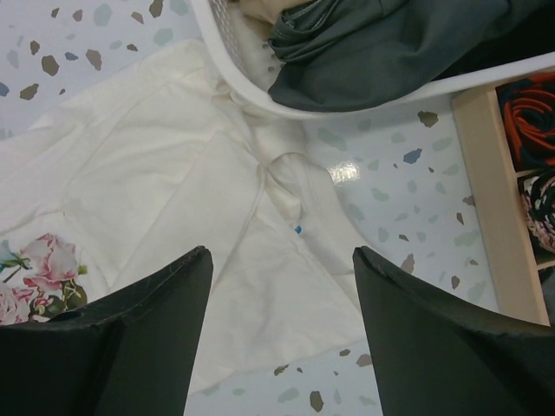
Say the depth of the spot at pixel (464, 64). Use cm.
24.2 cm.
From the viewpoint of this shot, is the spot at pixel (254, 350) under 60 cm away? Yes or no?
Yes.
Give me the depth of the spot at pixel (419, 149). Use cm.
32.0 cm.
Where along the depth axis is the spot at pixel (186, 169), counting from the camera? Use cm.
31.3 cm.
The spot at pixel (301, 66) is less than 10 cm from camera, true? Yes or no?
No.
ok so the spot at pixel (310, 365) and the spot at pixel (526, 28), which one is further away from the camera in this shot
The spot at pixel (310, 365).
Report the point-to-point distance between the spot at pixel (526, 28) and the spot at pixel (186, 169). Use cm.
29.1 cm.
